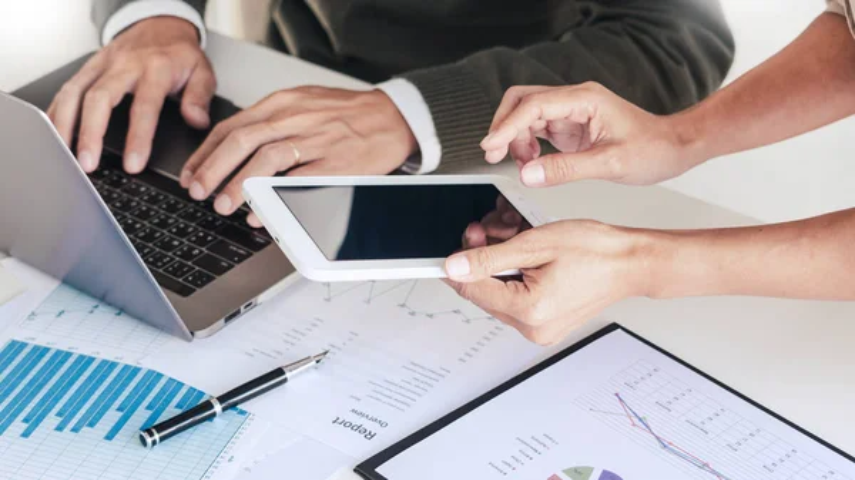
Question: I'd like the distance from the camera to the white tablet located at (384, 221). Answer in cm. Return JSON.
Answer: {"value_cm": 92.6}

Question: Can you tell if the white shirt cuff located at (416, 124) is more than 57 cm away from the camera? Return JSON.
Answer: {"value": true}

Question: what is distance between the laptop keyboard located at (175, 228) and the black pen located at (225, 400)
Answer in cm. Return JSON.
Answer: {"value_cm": 18.9}

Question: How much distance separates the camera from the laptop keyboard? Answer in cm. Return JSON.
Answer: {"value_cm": 105.1}

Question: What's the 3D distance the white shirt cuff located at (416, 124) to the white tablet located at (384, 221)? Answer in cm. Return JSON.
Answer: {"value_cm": 24.2}

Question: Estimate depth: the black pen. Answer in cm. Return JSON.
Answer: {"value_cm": 90.5}

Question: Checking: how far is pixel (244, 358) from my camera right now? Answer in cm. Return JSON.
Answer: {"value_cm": 95.5}

